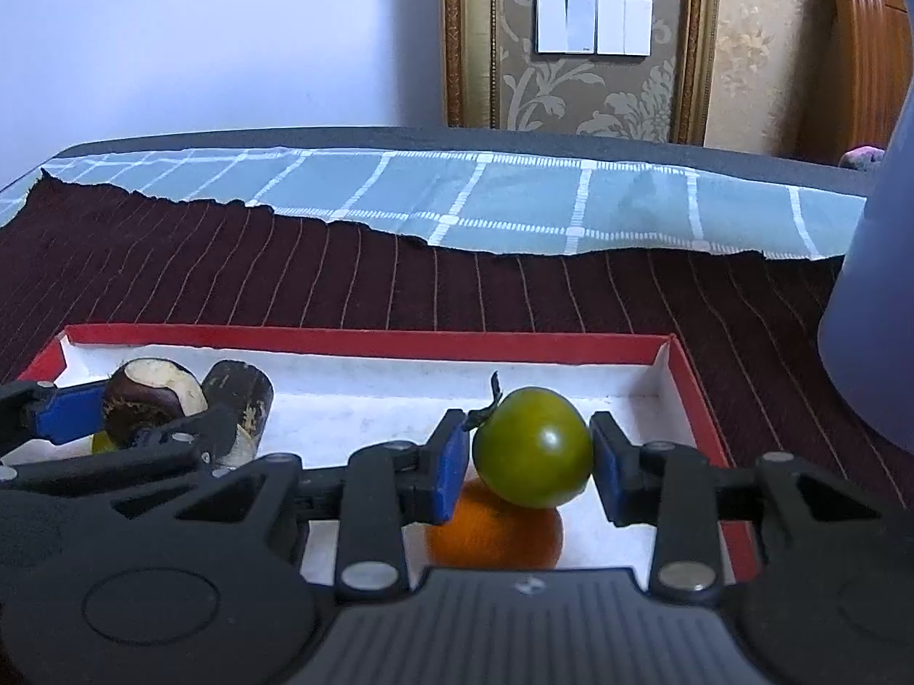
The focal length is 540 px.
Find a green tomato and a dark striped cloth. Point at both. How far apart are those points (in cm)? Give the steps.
Green tomato: pixel (531, 450), depth: about 12.1 cm
Dark striped cloth: pixel (84, 253), depth: about 33.2 cm
Offset in the image plane: about 37.0 cm
Depth offset = 33.2 - 12.1 = 21.1 cm
Total distance = sqrt(offset in the image plane^2 + depth offset^2) = sqrt(37.0^2 + 21.1^2) = 42.6 cm
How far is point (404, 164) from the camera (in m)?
0.455
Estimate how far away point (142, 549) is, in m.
0.051
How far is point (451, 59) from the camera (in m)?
0.696
